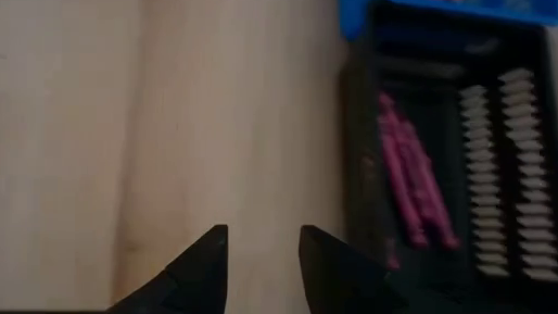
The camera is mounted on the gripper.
**How far does the arm still need to advance before the fingertips are even with the blue tray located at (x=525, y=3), in millimeters? Digits only.**
132

**to point at the blue tray how must the gripper move in left right and up down
In millimeters, please.**
right: 158 / up: 84

